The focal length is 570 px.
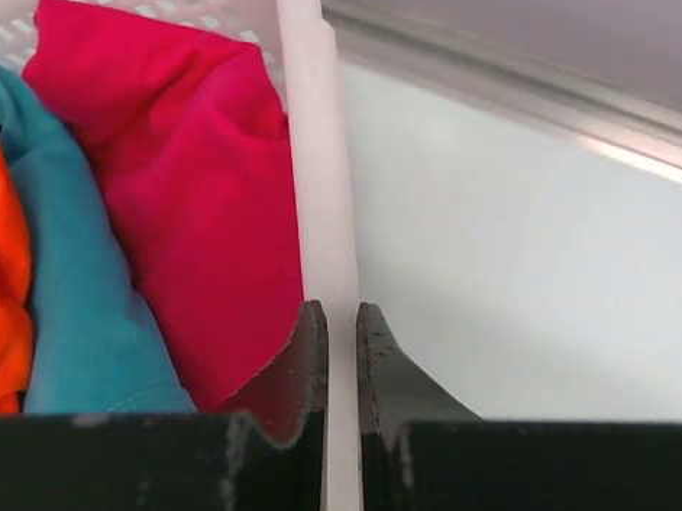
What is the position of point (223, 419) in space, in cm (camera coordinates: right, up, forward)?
(-0.7, -1.0, 3.5)

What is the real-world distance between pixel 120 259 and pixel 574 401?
21.1 cm

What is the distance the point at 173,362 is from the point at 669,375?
0.22 meters

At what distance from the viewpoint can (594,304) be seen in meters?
0.27

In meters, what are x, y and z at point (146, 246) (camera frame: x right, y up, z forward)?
(-0.079, 0.004, 0.233)

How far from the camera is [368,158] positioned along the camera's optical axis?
0.986 ft

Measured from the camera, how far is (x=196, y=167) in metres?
0.22

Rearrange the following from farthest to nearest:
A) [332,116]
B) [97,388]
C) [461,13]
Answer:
[461,13] → [97,388] → [332,116]

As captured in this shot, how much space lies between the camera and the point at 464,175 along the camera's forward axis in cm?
28.7

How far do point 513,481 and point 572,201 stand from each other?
264 mm

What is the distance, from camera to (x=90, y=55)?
0.720ft

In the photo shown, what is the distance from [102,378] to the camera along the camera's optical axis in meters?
0.19

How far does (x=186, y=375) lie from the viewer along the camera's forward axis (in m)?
0.22

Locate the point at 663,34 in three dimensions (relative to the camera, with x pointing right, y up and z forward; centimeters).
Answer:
(14.5, 9.9, 24.8)

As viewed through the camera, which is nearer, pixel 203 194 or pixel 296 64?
pixel 296 64

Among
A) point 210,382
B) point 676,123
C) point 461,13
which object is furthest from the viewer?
point 461,13

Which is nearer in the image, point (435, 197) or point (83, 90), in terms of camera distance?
point (83, 90)

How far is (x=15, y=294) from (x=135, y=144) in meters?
0.08

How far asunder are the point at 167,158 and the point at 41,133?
0.05 metres

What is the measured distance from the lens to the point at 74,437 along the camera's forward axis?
35 mm

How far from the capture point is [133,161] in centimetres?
24.1

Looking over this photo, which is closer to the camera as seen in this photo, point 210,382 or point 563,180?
point 210,382

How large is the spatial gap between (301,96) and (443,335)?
0.16 m
